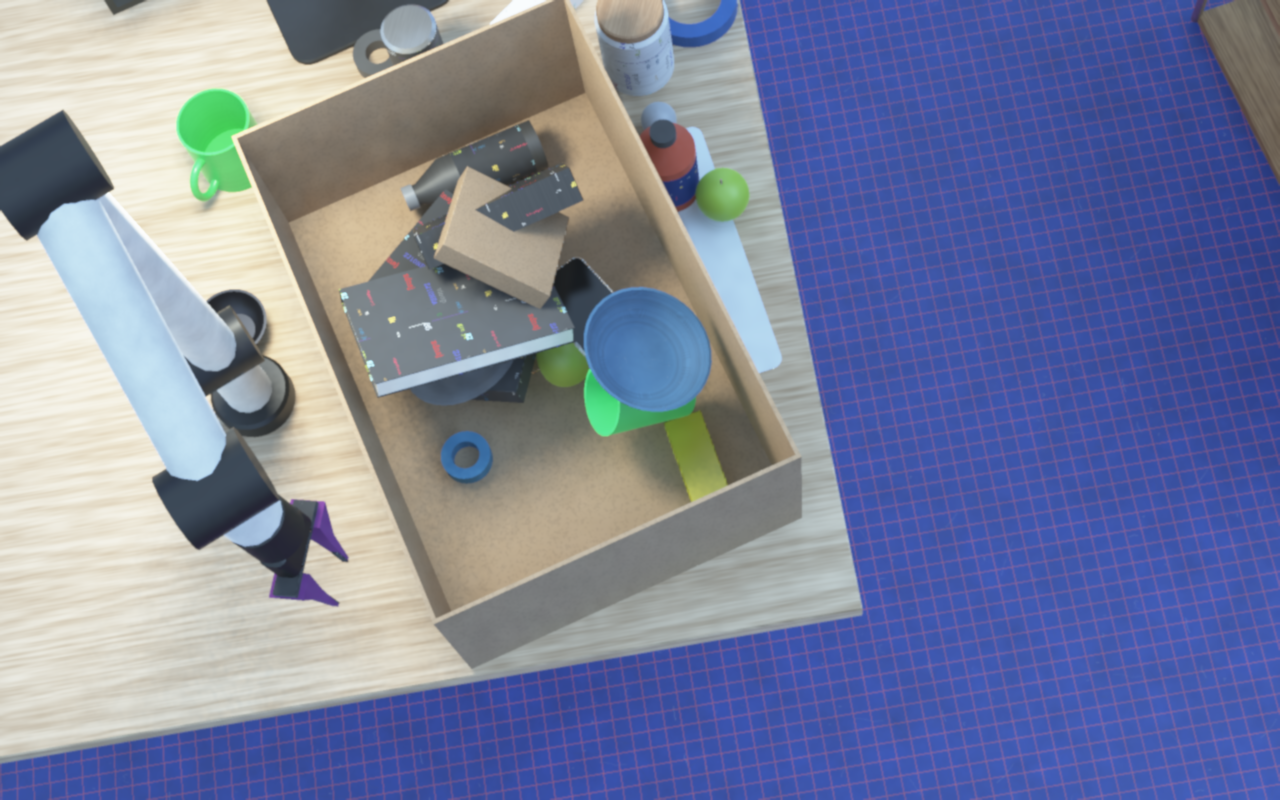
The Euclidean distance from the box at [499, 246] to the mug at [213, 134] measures 48 cm.
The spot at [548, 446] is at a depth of 210 cm.
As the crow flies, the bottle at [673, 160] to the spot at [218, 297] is 56 cm.
